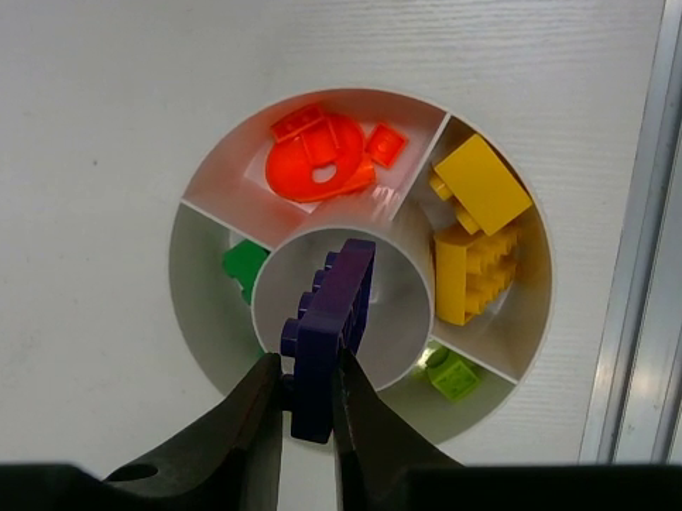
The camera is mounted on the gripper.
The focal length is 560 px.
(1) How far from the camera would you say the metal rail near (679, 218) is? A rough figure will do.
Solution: The z-distance from the camera to the metal rail near (679, 218) is 29 cm.
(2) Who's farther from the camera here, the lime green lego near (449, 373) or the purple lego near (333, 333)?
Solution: In terms of distance to the camera, between the lime green lego near (449, 373) and the purple lego near (333, 333) the larger belongs to the lime green lego.
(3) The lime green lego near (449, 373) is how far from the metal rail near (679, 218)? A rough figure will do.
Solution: The 3D distance between the metal rail near (679, 218) and the lime green lego near (449, 373) comes to 16 cm.
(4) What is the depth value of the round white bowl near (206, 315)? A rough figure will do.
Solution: Seen from the camera, the round white bowl near (206, 315) lies at a depth of 24 cm.
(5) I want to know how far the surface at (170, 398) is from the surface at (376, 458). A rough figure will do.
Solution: The straight-line distance between the surface at (170, 398) and the surface at (376, 458) is 30 cm.
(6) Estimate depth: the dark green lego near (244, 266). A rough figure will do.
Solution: The camera is separated from the dark green lego near (244, 266) by 25 cm.
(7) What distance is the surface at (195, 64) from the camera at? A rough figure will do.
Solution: From the lens, the surface at (195, 64) is about 29 cm away.
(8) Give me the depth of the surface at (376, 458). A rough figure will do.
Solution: Along the camera's viewing axis, the surface at (376, 458) is 8 cm out.
